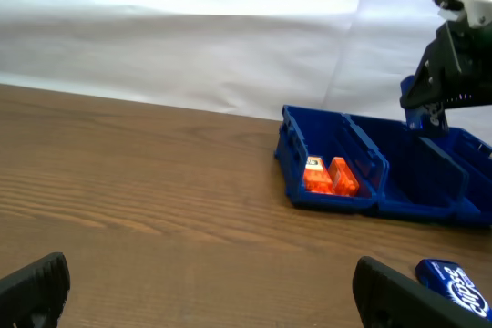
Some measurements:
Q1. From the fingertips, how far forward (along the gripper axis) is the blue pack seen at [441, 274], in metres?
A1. 0.150 metres

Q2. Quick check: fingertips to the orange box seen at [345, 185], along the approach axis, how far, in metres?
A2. 0.259 metres

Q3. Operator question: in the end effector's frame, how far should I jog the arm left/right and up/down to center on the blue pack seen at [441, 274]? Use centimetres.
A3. 22.0 centimetres to the right and 14.7 centimetres down

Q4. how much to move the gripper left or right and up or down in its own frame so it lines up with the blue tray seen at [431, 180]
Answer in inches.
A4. 11.1 inches to the right and 4.7 inches down

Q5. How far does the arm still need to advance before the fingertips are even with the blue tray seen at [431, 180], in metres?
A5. 0.287 metres

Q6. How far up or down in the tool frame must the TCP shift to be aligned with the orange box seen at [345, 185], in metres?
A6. 0.114 metres down

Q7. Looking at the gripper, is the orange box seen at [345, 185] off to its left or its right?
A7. right

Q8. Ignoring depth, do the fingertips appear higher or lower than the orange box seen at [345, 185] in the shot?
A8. lower

